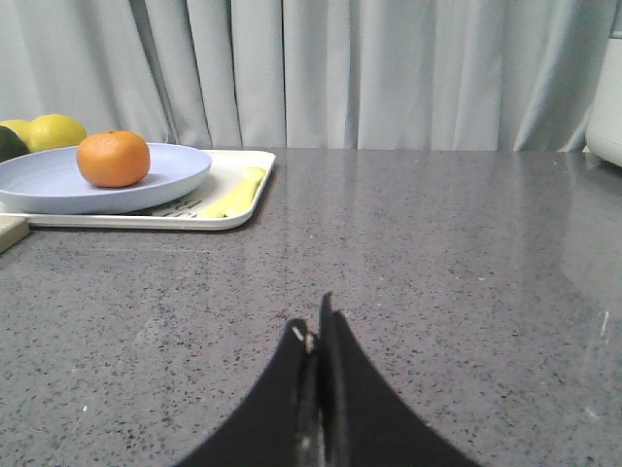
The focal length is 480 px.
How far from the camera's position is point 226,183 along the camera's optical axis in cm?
57.0

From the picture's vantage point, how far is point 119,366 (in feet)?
0.864

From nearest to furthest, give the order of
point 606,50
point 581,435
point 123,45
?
point 581,435, point 606,50, point 123,45

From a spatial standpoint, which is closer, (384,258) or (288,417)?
(288,417)

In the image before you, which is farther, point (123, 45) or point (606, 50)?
point (123, 45)

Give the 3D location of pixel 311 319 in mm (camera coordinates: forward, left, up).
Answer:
(307, -2, -62)

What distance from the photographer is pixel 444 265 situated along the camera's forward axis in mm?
381

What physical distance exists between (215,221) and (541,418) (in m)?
0.293

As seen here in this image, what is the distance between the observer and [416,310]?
1.043ft

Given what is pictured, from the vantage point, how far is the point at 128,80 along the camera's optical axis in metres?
0.743

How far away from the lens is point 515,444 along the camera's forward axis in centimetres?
21.6

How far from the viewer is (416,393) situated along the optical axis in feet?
0.805

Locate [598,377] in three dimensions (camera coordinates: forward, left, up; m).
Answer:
(0.257, -0.155, -0.083)

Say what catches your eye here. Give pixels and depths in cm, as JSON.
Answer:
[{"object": "white appliance", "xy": [607, 97], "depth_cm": 61.0}]

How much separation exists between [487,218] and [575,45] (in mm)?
366

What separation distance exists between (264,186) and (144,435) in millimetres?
385

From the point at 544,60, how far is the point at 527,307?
49.1 centimetres

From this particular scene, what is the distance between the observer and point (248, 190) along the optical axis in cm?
51.4
